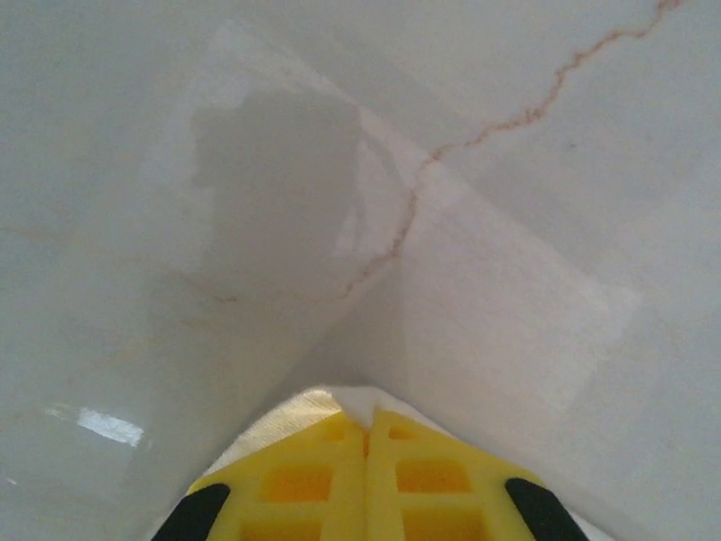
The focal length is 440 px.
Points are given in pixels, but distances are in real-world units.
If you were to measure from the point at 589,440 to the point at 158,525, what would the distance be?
0.100 m

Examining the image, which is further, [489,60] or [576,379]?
[576,379]

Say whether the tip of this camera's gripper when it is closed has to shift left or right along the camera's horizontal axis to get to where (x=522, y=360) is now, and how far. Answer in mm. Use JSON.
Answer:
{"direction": "right", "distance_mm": 34}

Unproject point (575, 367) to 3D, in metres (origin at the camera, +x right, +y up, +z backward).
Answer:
(0.049, -0.022, -0.101)

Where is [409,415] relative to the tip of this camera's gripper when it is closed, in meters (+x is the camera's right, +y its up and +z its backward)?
(0.009, 0.003, -0.003)

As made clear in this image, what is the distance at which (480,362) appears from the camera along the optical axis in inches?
3.79

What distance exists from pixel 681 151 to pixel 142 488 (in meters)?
0.132

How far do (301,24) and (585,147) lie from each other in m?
0.059

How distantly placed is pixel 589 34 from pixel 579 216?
0.114 ft

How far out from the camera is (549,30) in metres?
0.082

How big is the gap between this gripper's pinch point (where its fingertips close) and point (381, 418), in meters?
0.010

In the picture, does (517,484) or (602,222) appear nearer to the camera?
(517,484)

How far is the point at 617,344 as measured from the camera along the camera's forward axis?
0.101m

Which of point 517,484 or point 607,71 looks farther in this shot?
point 607,71

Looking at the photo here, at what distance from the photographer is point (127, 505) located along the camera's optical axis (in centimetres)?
9.1

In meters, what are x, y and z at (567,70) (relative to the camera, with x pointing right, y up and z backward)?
(0.039, 0.038, -0.084)

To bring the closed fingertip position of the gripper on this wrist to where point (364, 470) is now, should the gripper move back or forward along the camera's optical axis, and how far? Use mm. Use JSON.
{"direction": "back", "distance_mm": 26}

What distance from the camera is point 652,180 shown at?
3.65 inches

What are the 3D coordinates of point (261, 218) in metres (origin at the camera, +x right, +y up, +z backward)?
(-0.018, 0.010, -0.081)

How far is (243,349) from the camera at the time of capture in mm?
87

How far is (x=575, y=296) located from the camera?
0.096 metres

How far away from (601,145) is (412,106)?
0.040 meters

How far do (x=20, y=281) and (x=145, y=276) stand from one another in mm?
21

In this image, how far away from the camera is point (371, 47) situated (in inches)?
3.05

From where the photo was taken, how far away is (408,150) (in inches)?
3.26
